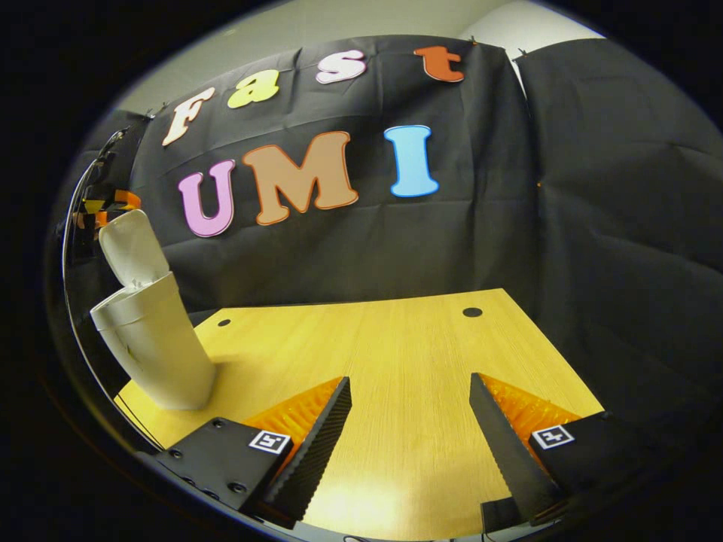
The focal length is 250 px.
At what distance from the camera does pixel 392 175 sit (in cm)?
76.2

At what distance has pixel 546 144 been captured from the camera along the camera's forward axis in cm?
59.8

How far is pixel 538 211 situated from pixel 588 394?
2.445 ft

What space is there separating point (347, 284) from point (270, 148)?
64.9 centimetres

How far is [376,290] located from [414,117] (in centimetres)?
71.8

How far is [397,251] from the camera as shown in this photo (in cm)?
81.9

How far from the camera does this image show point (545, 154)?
2.027ft

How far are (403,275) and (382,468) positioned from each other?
0.690m

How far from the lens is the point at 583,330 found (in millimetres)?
561

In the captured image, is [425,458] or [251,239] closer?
[425,458]

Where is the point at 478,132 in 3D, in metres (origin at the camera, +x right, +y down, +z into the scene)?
(0.374, -0.567, 0.670)

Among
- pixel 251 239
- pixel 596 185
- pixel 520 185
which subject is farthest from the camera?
pixel 251 239

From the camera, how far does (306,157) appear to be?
30.49 inches

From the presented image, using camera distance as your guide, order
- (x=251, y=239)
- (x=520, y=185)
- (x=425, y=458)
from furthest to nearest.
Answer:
(x=251, y=239)
(x=520, y=185)
(x=425, y=458)

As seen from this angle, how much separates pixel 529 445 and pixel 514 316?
600 millimetres

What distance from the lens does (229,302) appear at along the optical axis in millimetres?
948

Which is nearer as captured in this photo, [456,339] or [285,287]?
[456,339]

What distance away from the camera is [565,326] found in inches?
25.25

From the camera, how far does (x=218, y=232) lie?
0.851m

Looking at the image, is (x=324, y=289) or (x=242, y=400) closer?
(x=242, y=400)

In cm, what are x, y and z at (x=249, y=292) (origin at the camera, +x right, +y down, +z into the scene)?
(-45.5, 8.5, 92.8)

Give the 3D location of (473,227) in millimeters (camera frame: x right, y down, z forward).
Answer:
(368, -174, 762)

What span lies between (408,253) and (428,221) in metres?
0.138
